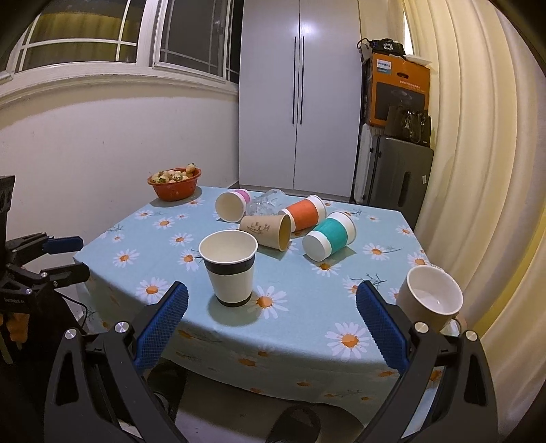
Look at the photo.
Operator: What depth would a depth sensor at the camera report for the blue daisy tablecloth located at 307,307? Report lengths in mm. Not visible? Then just say "N/A".
Robot: 283
Operator: Can you see a brown paper cup? True or false?
Robot: true
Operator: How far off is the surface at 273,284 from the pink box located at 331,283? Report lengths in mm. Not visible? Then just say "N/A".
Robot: N/A
Operator: Is there a teal-banded cup in view? True or false?
Robot: true
